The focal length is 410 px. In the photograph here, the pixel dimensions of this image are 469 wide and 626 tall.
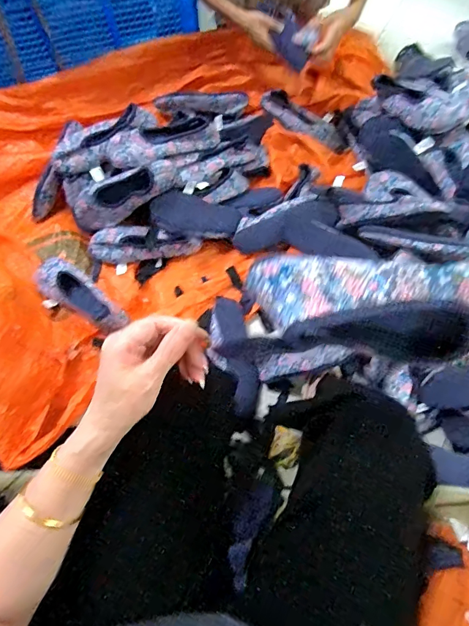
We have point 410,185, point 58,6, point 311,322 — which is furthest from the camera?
point 58,6

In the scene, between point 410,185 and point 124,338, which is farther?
point 410,185

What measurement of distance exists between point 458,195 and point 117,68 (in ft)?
3.26

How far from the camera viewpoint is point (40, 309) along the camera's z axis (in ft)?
2.97

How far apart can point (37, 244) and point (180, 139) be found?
0.43m

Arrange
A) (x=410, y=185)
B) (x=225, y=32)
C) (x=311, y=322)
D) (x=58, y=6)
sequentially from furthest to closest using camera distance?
(x=225, y=32), (x=58, y=6), (x=410, y=185), (x=311, y=322)

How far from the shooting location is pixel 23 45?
1.05 metres

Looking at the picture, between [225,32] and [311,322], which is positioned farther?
[225,32]

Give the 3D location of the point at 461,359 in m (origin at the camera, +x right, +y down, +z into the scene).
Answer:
(0.193, 0.039, 0.349)

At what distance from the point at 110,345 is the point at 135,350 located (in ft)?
0.07

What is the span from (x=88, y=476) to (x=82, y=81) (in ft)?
3.85

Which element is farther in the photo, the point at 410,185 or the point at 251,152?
the point at 251,152

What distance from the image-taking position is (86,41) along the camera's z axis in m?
1.14

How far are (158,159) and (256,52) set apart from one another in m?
0.51

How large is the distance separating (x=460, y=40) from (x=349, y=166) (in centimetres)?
63.7

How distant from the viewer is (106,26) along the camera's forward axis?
113.3 centimetres

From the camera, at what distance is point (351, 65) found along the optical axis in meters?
1.19

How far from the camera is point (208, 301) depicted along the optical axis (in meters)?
0.96

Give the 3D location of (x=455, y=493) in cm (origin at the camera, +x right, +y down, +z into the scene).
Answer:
(23.0, 18.7, 42.5)

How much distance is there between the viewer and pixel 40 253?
962 millimetres

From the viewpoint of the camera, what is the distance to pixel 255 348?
0.85 meters

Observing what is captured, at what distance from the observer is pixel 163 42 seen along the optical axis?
1189mm

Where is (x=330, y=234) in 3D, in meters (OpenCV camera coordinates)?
(0.210, -0.171, 0.891)
